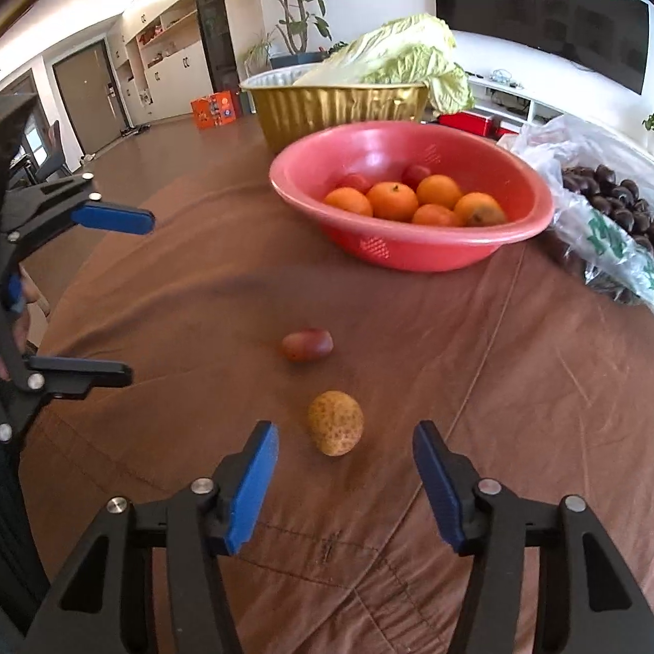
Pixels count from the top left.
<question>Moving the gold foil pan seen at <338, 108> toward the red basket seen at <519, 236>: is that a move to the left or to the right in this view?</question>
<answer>Right.</answer>
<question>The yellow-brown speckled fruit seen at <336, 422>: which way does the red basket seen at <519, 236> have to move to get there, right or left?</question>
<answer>Left.</answer>
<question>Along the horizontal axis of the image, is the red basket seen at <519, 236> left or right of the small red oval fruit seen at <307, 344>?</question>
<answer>Right.</answer>
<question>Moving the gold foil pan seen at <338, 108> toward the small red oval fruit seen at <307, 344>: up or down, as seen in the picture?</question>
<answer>Down.</answer>
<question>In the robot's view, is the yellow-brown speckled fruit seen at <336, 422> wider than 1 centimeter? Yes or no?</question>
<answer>Yes.</answer>
